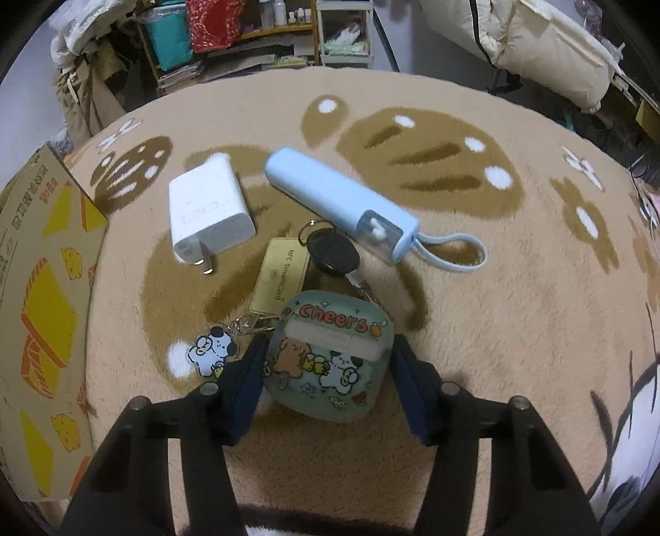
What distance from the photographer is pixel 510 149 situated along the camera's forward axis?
191 mm

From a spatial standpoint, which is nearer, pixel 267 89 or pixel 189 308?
pixel 189 308

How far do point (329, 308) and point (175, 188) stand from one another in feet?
0.454

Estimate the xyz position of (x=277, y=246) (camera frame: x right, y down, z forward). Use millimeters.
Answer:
(-31, -17, 154)

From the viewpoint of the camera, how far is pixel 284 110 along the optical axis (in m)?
0.223

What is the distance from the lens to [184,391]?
0.116 metres

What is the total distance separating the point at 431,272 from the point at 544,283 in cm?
9.1

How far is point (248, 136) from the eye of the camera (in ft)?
0.669

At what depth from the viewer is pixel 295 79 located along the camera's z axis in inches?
10.62

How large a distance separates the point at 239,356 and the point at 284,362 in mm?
38

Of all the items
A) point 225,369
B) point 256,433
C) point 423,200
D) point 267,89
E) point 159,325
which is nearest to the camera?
point 225,369

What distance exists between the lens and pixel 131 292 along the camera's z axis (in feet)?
0.461

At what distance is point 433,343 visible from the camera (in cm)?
12.4

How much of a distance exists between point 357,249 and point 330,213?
27 millimetres

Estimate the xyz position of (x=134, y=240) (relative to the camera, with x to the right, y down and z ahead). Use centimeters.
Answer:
(-15.5, -2.6, 15.9)

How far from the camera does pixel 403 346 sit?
4.07 inches

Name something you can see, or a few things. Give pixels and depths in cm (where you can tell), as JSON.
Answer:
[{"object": "rug", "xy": [515, 289], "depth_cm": 13.0}, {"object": "charm", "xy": [213, 351], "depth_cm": 12.7}, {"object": "box", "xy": [37, 313]}]

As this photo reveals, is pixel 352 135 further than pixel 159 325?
Yes
